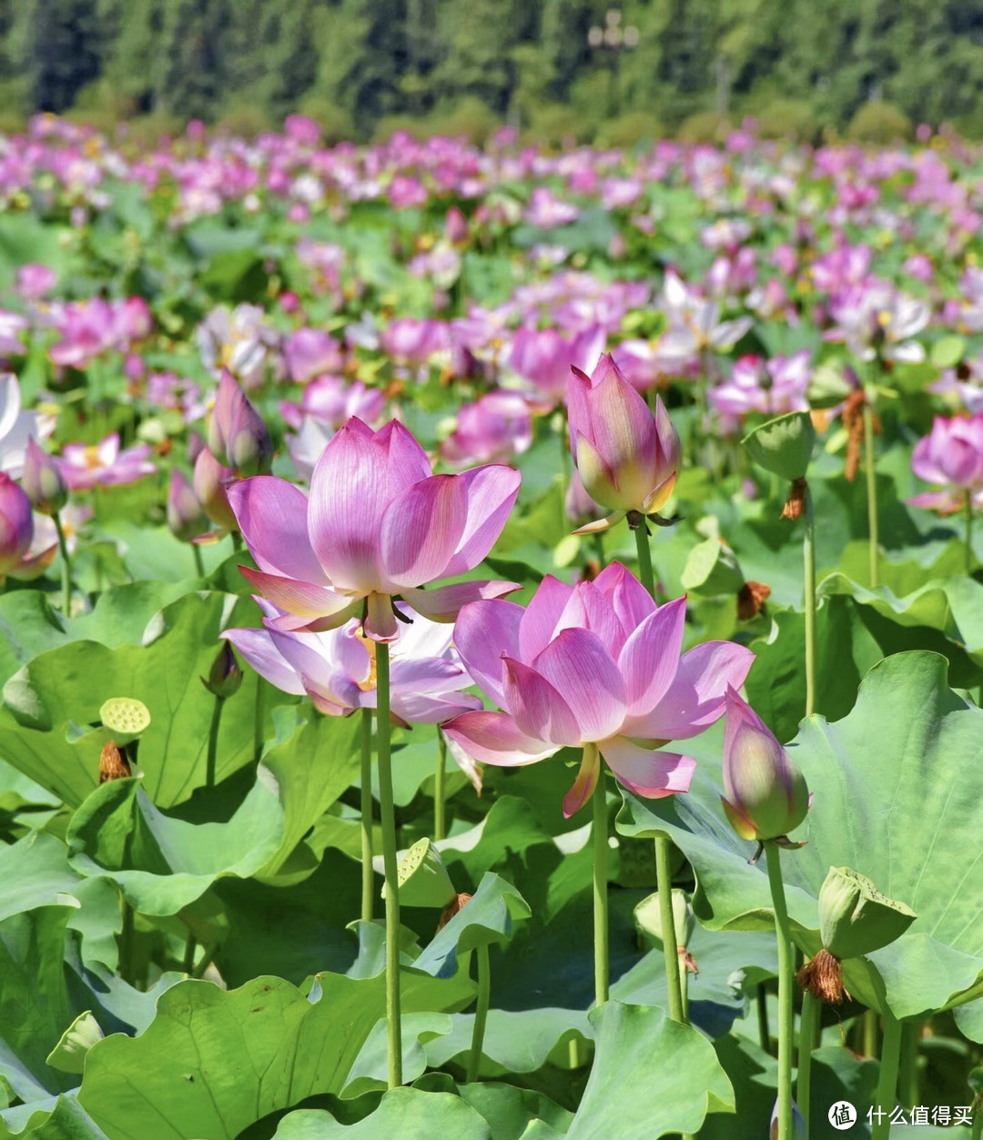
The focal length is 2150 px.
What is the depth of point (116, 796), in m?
1.914
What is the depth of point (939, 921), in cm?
175.3
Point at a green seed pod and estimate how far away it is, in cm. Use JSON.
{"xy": [857, 914], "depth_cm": 141.9}
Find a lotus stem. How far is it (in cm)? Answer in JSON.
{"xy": [389, 871], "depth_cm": 154.4}
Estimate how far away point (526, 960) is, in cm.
200.9
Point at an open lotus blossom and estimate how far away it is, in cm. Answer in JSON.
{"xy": [592, 683], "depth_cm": 148.5}
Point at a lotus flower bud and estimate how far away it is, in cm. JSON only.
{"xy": [621, 441], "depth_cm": 171.1}
